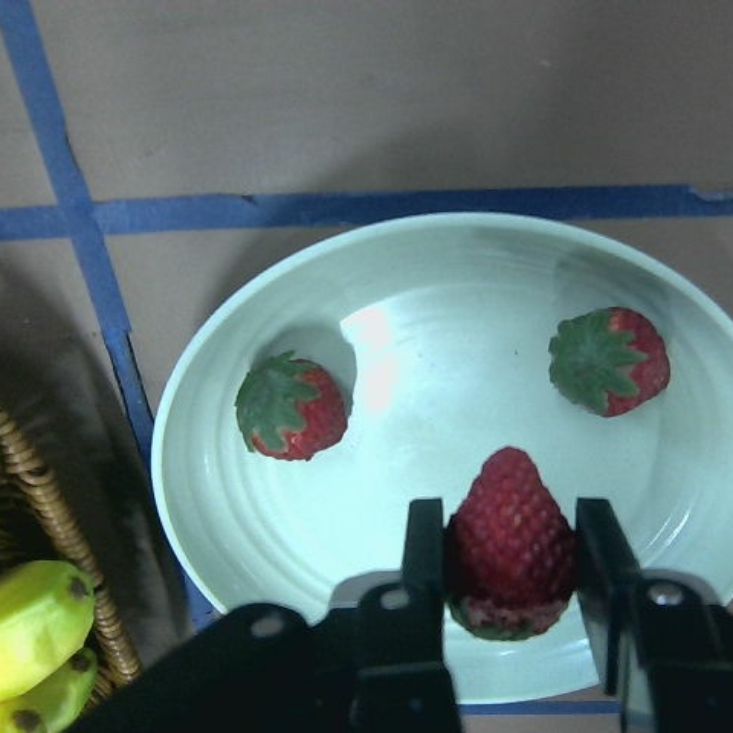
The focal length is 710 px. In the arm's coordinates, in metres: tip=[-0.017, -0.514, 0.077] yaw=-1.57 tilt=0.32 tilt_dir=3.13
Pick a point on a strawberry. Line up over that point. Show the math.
Strawberry: pixel (507, 556)
Going straight down, the gripper lands at: (512, 537)
Error right in the image ≈ -0.001 m
Error up in the image ≈ 0.008 m (as if seen from straight overhead; perspective puts the point's pixel below the landing spot)
Image right, in the arm's axes = (cos(yaw), sin(yaw)) = (cos(-1.57), sin(-1.57)) = (0.001, -1.000)
Image up, in the arm's axes = (-sin(yaw), cos(yaw)) = (1.000, 0.001)
Move = error right × image right + error up × image up = -0.001 × (0.001, -1.000) + 0.008 × (1.000, 0.001) = (0.008, 0.001) m
Goal = tip + move = (-0.017, -0.514) + (0.008, 0.001) = (-0.009, -0.513) m
Length of the move = √(0.008² + 0.001²) = 0.008 m
Lined up before moving (within 0.02 m)? 0.008 < 0.02, so yes
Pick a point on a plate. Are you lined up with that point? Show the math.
Plate: pixel (429, 313)
Going straight down, the gripper lands at: (512, 537)
Error right in the image ≈ -0.021 m
Error up in the image ≈ 0.021 m
Image right, in the arm's axes = (cos(yaw), sin(yaw)) = (cos(-1.57), sin(-1.57)) = (0.001, -1.000)
Image up, in the arm's axes = (-sin(yaw), cos(yaw)) = (1.000, 0.001)
Move = error right × image right + error up × image up = -0.021 × (0.001, -1.000) + 0.021 × (1.000, 0.001) = (0.021, 0.021) m
Goal = tip + move = (-0.017, -0.514) + (0.021, 0.021) = (0.004, -0.493) m
Length of the move = √(0.021² + 0.021²) = 0.030 m
Lined up (within 0.02 m)? 0.030 ≥ 0.02, so no
